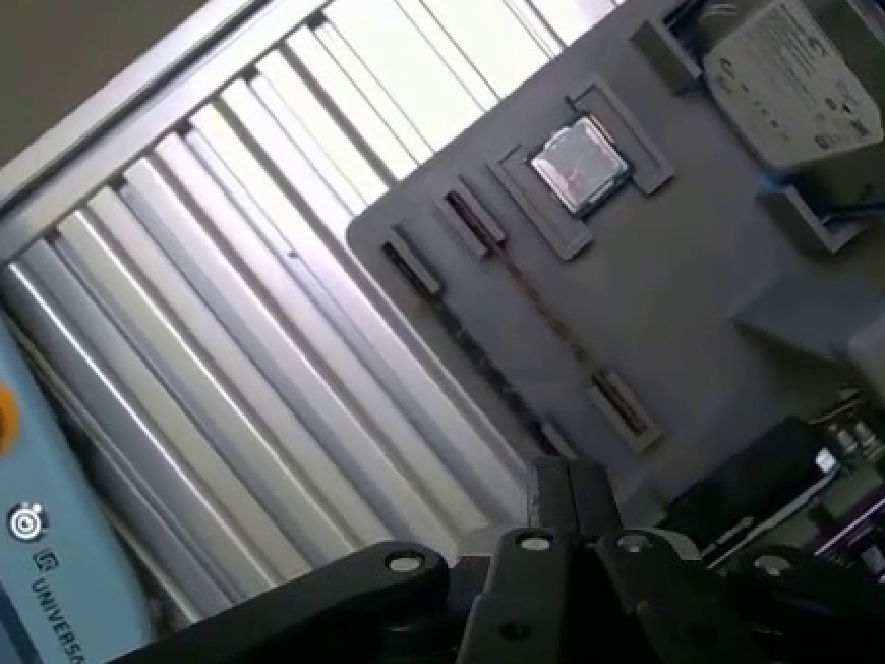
Q1. Can I get the width of the small silver processor chip, in inches? Just the number.
A1. 1.3

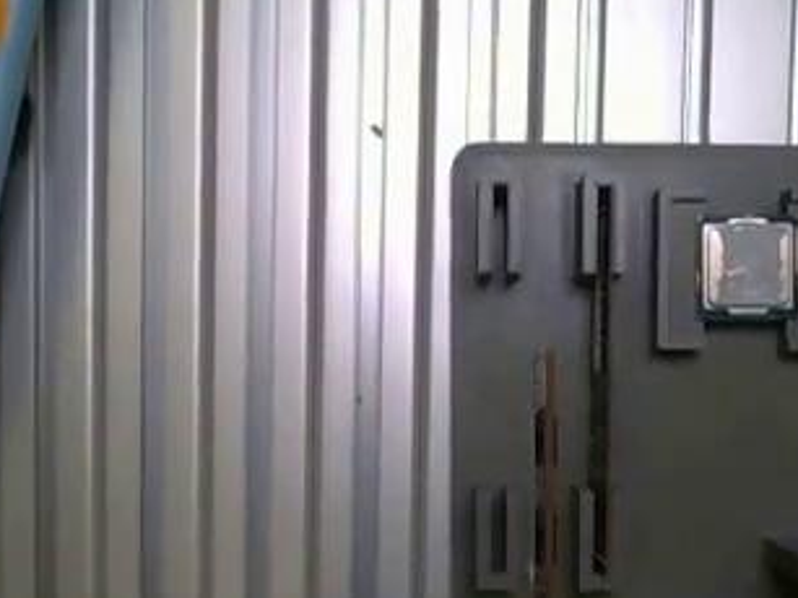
Q2. Can I get the width of the square processor located at (x=752, y=250), in inches? Just the number.
A2. 1.4

